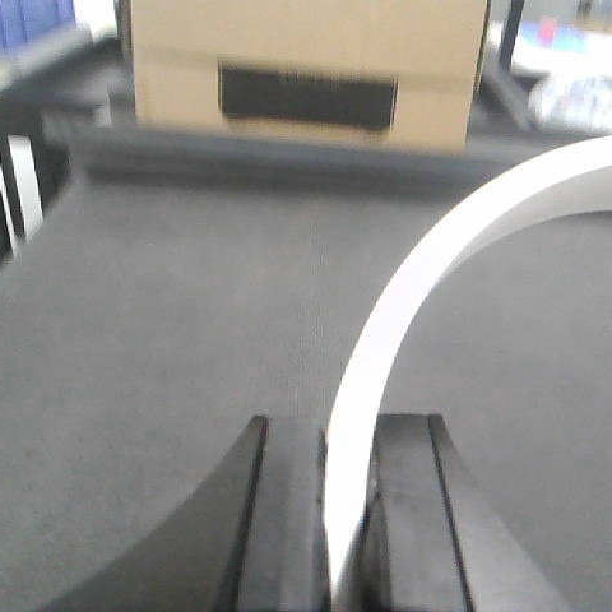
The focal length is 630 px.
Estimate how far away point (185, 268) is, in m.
0.722
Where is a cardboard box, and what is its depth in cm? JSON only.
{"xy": [365, 73], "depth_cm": 85.9}
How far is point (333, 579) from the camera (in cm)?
8.4
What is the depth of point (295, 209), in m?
0.866
